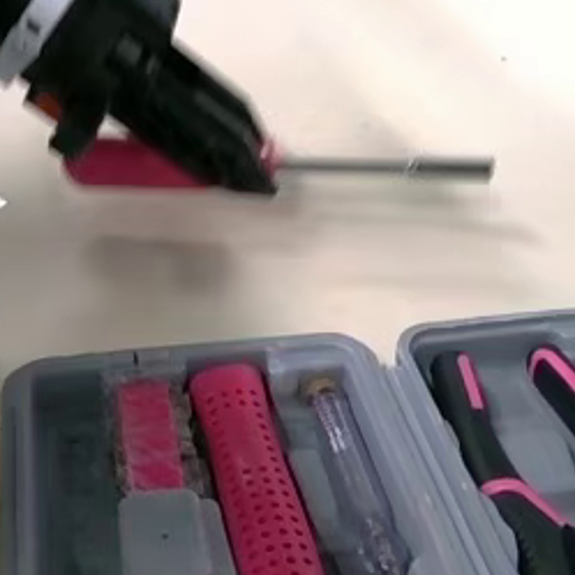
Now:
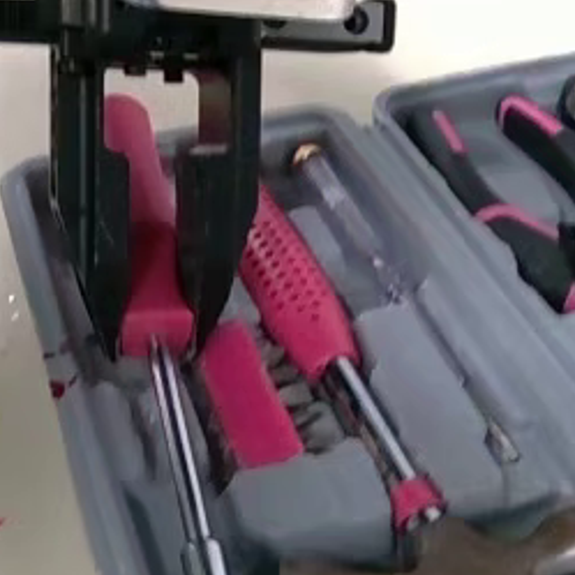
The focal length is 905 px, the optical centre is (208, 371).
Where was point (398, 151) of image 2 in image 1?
[414, 400]
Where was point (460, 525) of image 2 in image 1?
out of view
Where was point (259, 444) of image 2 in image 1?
out of view
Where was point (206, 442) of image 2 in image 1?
out of view
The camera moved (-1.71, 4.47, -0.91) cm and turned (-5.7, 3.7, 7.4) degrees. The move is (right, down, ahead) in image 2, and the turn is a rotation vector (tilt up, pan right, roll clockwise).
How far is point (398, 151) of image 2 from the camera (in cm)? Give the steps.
In image 1: (414, 400)
Lens distortion: small
Corrected for the turn = (414, 400) rotated by (5.7, -3.7, -7.4) degrees = (350, 287)
Shift in y = 287 - 151 = 136 px
Pixels from centre = 287 - 371 = -84 px
Depth = (focal length × move down - pixels from centre × move ahead) / shift = (905 × 4.47 - (-84) × (-0.91)) / 136 = (4045.35 - 76.44) / 136 = 3968.91 / 136 = 29.2 cm
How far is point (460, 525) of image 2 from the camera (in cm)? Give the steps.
In image 1: out of view, so can't triangulate
Depth by eye ≈ 19.8 cm
